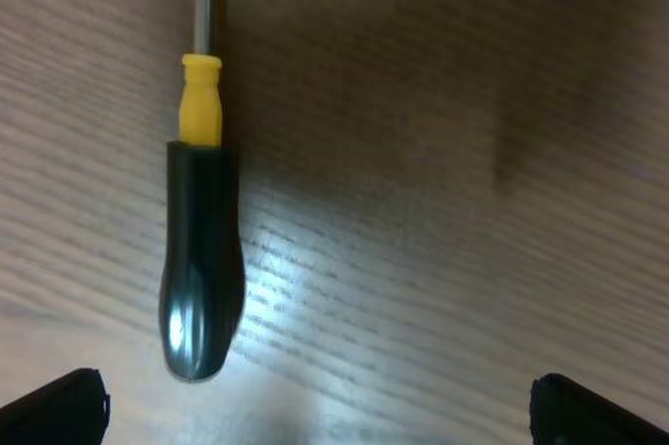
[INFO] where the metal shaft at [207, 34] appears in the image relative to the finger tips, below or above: above
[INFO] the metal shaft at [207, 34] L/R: left
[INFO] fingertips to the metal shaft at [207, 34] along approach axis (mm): 66
